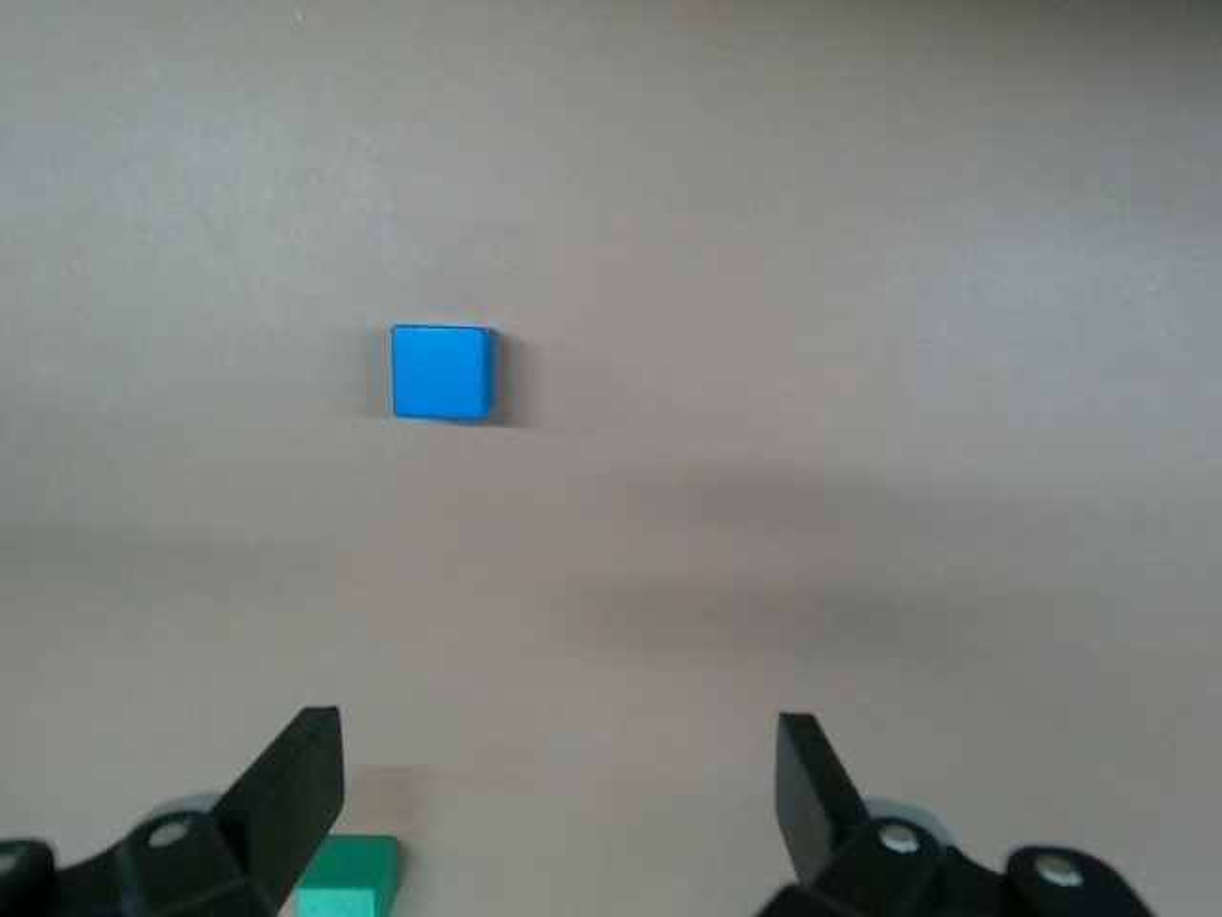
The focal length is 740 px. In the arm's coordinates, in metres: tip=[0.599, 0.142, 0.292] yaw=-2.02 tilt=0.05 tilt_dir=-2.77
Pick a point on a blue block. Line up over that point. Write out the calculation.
Blue block: at (443, 363)
Spot straight below the gripper: (575, 487)
Gap right in the image ≈ -0.067 m
Gap up in the image ≈ 0.077 m
Image right, in the arm's axes = (cos(yaw), sin(yaw)) = (cos(-2.02), sin(-2.02)) = (-0.434, -0.901)
Image up, in the arm's axes = (-sin(yaw), cos(yaw)) = (0.901, -0.434)
Move = gap right · image right + gap up · image up = -0.067 · (-0.434, -0.901) + 0.077 · (0.901, -0.434) = (0.098, 0.027) m
New position = tip + move = (0.599, 0.142) + (0.098, 0.027) = (0.697, 0.169) m
Length of the move = √(0.098² + 0.027²) = 0.102 m
Lined up to begin with (within 0.02 m)? 0.102 ≥ 0.02, so no
